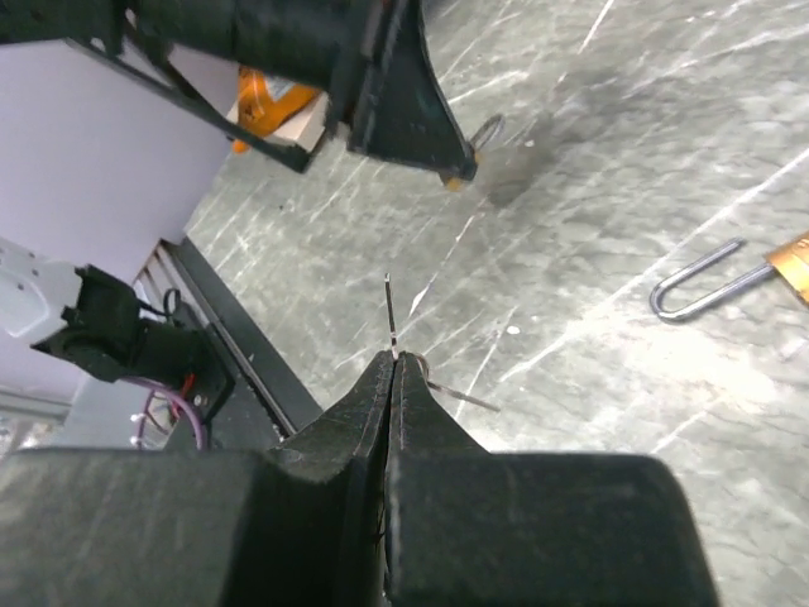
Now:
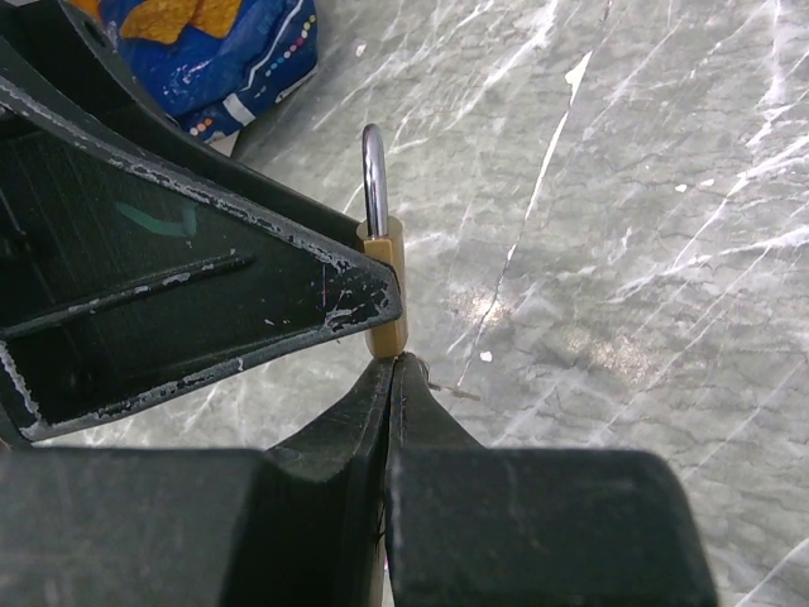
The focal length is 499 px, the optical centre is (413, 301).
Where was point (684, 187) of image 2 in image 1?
[692, 18]
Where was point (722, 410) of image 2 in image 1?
[678, 153]
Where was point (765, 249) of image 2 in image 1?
[736, 50]
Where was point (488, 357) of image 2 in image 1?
[531, 144]
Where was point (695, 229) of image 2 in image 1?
[692, 44]
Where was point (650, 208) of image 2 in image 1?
[665, 35]
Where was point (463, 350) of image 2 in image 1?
[514, 142]
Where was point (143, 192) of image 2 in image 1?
out of view
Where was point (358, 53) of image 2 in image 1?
out of view
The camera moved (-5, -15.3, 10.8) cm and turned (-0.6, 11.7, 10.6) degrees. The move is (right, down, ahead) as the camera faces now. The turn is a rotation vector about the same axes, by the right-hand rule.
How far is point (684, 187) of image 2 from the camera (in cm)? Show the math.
In image 1: (692, 18)
Lens distortion: small
Corrected for the turn = (692, 18) rotated by (0.6, -11.7, -10.6) degrees = (521, -2)
Parallax in y = -2 - 187 = -189 px
Pixels from centre = -2 - 301 = -303 px
Depth = (focal length × move down - pixels from centre × move ahead) / parallax = (499 × (-15.3) - (-303) × 10.8) / (-189) = (-7634.7 - (-3272.4)) / (-189) = -4362.3 / (-189) = 23.1 cm
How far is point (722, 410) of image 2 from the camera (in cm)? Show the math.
In image 1: (678, 153)
Lens distortion: small
Corrected for the turn = (678, 153) rotated by (0.6, -11.7, -10.6) degrees = (531, 125)
Parallax in y = 125 - 410 = -285 px
Pixels from centre = 125 - 301 = -176 px
Depth = (focal length × move down - pixels from centre × move ahead) / parallax = (499 × (-15.3) - (-176) × 10.8) / (-285) = (-7634.7 - (-1900.8)) / (-285) = -5733.9 / (-285) = 20.1 cm
